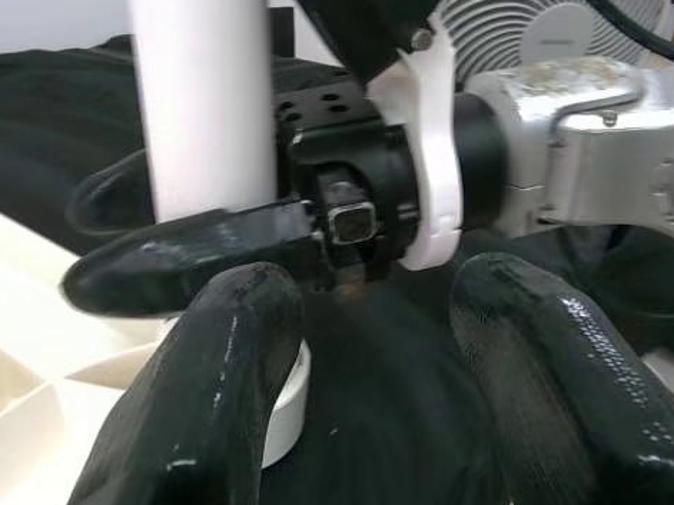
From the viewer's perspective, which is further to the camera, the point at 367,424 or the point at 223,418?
the point at 367,424

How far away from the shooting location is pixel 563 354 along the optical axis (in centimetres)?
6.8

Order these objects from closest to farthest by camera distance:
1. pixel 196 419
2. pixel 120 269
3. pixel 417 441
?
pixel 196 419
pixel 120 269
pixel 417 441

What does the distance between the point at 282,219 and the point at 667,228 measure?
0.140 meters

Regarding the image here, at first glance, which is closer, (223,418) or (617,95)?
(223,418)

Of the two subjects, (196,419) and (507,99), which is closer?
(196,419)

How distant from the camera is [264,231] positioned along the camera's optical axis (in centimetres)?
16.3

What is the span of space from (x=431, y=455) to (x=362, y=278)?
0.083m

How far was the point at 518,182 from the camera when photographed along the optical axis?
0.199 meters

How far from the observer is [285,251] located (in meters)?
0.165

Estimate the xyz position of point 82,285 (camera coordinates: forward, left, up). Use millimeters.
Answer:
(161, 71, -9)

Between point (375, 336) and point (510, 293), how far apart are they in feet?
0.607

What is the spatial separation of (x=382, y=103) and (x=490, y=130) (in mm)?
43

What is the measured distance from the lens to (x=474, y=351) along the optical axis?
9.4 centimetres

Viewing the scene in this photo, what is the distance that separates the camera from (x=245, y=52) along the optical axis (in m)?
0.155

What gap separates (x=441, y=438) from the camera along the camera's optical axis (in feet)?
0.747

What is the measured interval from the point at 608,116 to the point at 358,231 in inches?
3.65

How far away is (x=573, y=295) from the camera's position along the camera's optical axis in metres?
0.076

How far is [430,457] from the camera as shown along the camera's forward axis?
22.2 centimetres

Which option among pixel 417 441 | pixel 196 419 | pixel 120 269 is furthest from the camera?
pixel 417 441

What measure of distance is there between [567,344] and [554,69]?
0.525ft

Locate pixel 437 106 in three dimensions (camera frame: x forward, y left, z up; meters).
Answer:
(0.166, -0.028, 0.042)

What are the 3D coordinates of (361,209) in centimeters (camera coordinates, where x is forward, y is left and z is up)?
(16.9, -0.7, 1.2)
